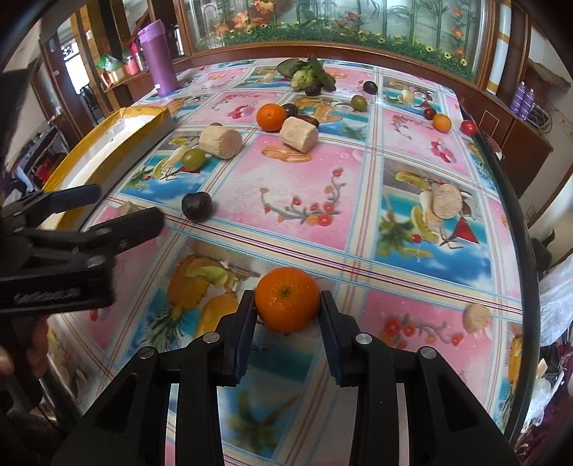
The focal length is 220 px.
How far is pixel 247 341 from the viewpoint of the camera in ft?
0.273

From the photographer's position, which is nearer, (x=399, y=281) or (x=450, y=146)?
(x=399, y=281)

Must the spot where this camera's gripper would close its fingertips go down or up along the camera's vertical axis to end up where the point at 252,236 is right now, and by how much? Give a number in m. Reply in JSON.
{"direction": "up", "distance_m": 0.039}

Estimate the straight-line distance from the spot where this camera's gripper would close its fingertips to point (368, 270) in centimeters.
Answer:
6.2

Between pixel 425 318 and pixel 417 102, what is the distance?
15.40 inches

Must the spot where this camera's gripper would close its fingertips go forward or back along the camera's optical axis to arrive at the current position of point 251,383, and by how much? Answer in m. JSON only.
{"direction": "back", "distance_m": 0.018}

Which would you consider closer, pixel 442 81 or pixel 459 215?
pixel 459 215

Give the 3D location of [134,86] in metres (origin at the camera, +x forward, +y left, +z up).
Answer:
(1.089, 1.159, 1.175)

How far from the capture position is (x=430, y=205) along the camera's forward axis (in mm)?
174

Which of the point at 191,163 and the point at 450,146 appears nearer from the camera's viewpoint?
the point at 191,163

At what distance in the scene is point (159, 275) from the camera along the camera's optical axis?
0.503 ft

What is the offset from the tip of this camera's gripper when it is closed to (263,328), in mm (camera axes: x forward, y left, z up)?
(1, 15, -19)

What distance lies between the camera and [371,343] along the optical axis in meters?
0.069

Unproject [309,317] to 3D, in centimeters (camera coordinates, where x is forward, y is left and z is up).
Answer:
(10.2, -1.2, -3.8)

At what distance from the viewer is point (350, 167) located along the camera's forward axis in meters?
0.203

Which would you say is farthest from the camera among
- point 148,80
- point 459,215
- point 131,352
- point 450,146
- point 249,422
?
point 148,80

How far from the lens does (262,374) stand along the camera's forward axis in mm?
114

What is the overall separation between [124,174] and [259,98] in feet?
0.801

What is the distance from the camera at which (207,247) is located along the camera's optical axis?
0.541 ft

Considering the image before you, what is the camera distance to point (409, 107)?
0.964 feet

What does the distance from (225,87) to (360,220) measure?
1.341 feet

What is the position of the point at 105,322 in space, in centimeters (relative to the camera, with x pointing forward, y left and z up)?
(13.0, 15.1, -7.0)

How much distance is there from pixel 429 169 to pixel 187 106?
0.414 meters

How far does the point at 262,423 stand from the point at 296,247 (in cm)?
12.3

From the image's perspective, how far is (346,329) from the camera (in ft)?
0.265

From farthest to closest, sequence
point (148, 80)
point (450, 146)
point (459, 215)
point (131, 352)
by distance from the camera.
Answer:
point (148, 80) → point (450, 146) → point (459, 215) → point (131, 352)
